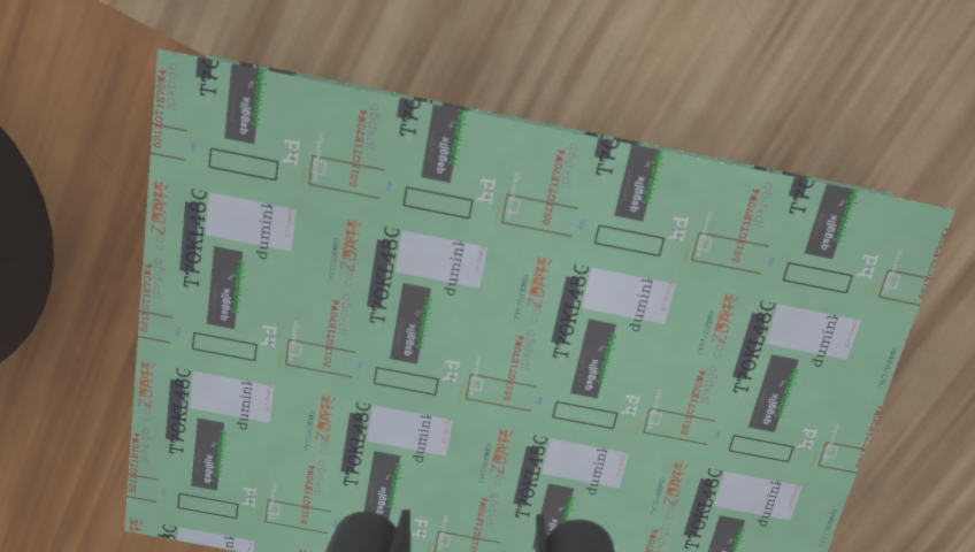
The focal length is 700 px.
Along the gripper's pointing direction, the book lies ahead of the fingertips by 73 mm.
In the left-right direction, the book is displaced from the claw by 2 mm right.
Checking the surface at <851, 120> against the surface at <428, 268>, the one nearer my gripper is the surface at <428, 268>.
